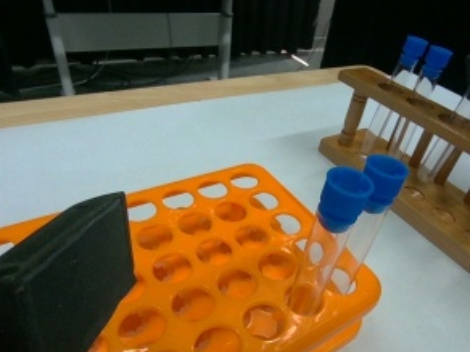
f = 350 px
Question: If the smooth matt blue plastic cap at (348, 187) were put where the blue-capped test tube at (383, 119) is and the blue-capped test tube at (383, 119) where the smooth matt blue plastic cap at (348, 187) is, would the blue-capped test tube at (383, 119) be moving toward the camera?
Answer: yes

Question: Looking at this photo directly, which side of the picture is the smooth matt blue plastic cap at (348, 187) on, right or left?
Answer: right

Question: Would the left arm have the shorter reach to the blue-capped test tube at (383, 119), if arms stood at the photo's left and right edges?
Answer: no

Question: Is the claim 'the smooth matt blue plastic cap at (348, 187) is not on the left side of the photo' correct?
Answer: yes

